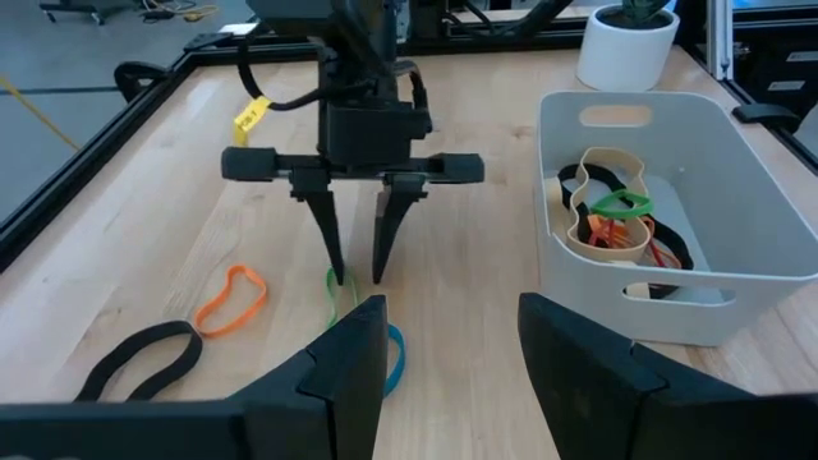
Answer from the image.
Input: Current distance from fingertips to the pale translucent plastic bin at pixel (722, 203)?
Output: about 290 mm
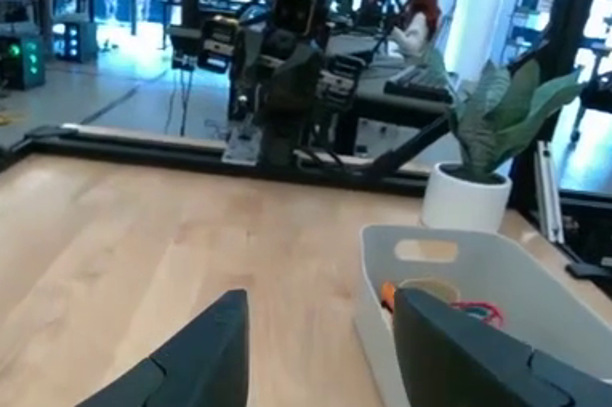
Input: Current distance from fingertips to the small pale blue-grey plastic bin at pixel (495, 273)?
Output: about 399 mm
